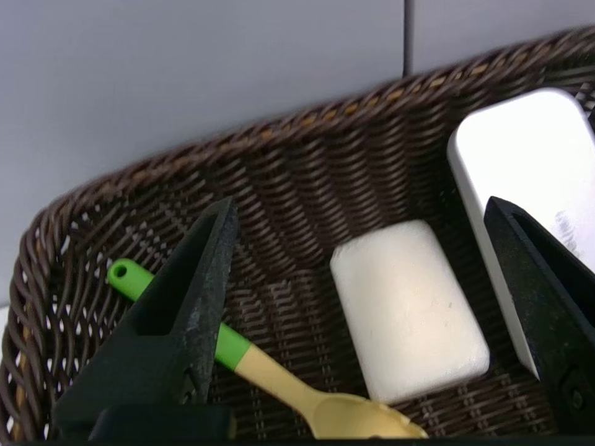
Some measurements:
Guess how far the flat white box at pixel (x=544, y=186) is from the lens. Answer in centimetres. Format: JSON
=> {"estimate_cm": 17}
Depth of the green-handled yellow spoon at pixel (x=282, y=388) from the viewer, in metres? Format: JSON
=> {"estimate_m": 0.20}
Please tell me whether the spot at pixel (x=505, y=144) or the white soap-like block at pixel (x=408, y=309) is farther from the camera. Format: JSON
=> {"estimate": "white soap-like block at pixel (x=408, y=309)"}
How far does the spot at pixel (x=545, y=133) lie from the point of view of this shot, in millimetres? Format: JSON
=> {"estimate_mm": 173}
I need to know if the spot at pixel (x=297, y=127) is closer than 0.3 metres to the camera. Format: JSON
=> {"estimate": true}
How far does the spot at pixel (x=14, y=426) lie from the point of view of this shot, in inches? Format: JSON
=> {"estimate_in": 6}
